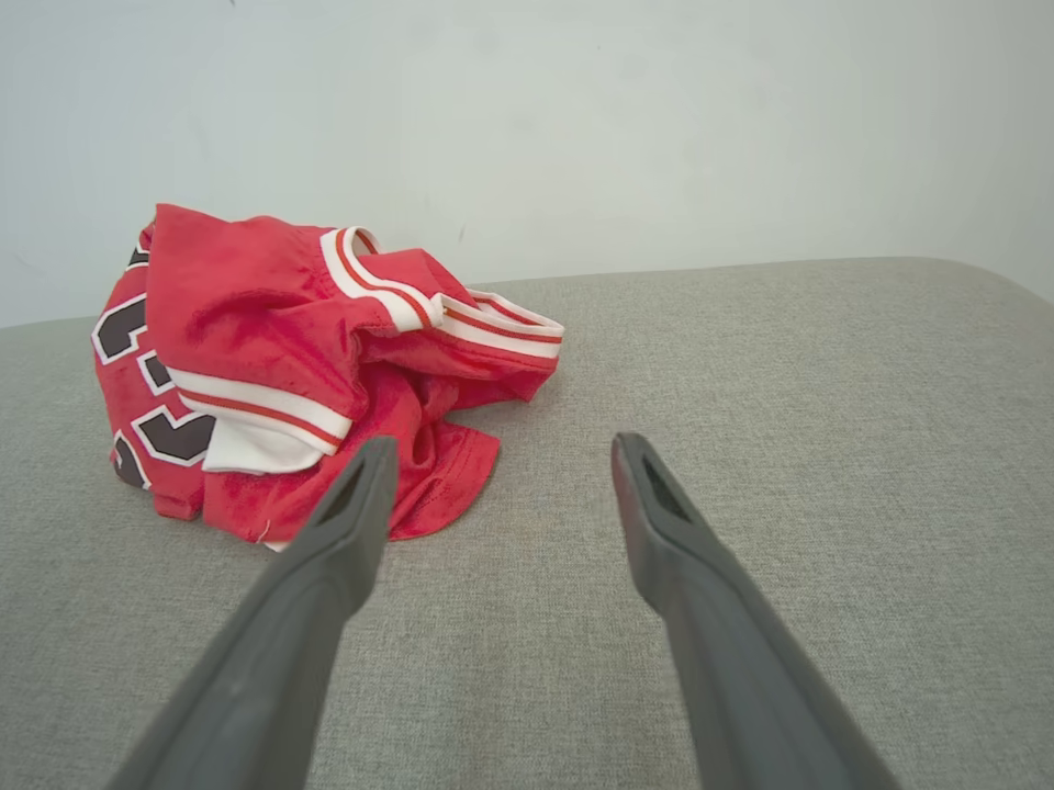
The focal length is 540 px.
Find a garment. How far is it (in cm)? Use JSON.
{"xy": [289, 341], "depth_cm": 21.0}
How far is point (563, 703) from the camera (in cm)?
17.9
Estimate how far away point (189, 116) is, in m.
0.556
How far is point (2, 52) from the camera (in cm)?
53.0
